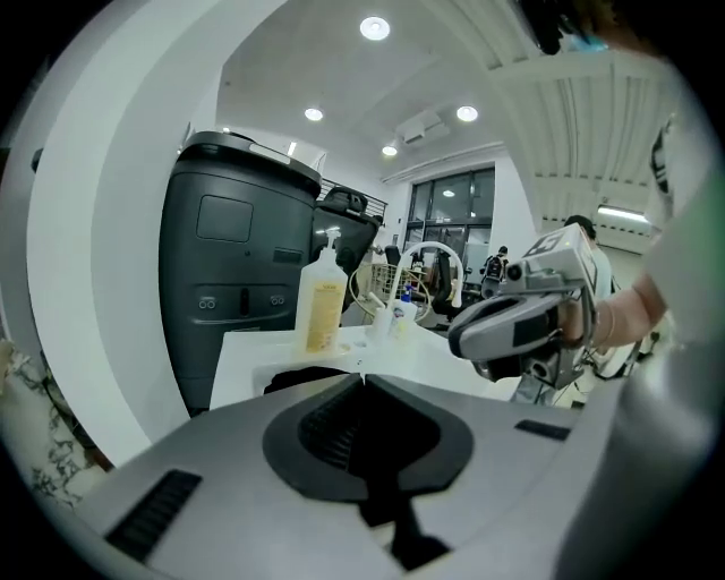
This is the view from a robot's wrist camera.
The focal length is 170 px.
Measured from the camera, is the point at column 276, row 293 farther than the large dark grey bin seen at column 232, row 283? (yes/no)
yes

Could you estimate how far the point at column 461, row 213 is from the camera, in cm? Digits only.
458.7

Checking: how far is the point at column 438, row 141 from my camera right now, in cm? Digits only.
389.9

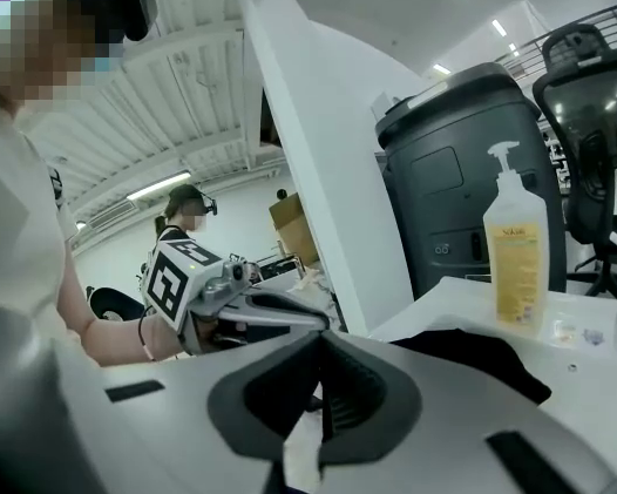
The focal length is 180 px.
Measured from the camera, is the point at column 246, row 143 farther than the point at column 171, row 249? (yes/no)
yes

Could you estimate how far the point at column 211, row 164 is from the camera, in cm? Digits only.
309.7

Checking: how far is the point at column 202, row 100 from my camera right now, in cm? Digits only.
162.1

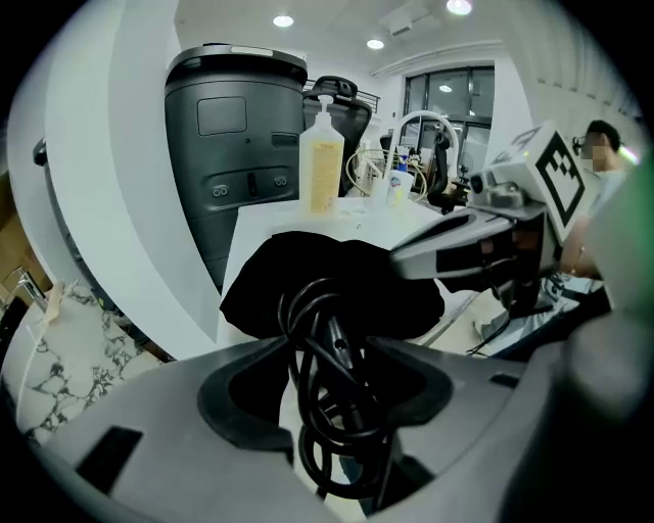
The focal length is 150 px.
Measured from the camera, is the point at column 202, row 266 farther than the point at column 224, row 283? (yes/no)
yes

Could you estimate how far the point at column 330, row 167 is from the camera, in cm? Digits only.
34.0

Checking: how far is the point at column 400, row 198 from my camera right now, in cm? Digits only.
49.5

